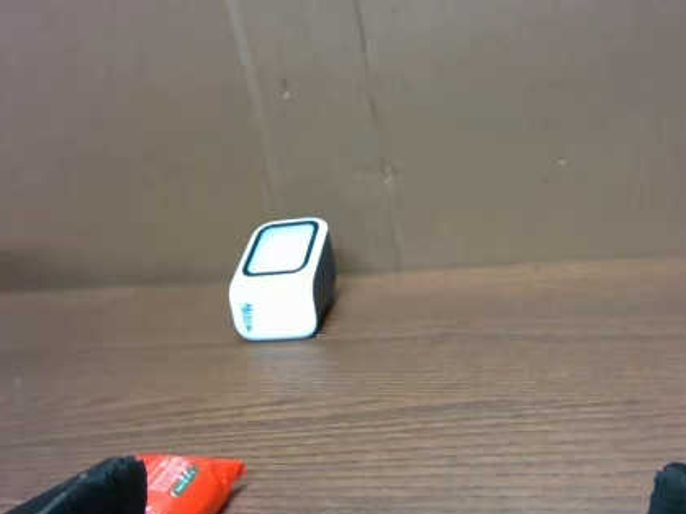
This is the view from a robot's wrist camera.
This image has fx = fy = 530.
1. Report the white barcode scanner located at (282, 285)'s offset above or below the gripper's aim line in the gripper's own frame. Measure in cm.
13.7 centimetres down
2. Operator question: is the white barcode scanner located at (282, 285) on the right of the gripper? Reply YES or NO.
NO
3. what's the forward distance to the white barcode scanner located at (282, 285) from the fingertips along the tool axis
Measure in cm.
About 39.9 centimetres
